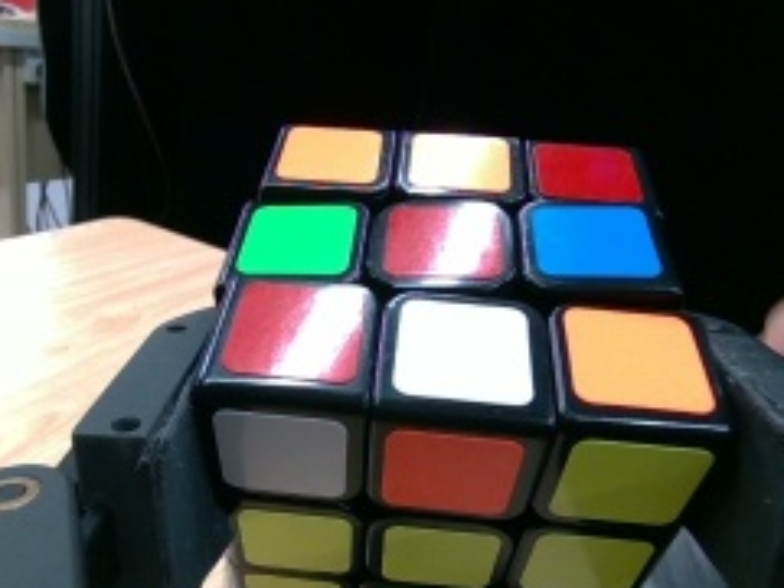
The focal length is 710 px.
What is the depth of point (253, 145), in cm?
138.6
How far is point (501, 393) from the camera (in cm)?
8.0
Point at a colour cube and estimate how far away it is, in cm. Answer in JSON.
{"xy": [458, 403], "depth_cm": 7.9}
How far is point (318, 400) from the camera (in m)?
0.08
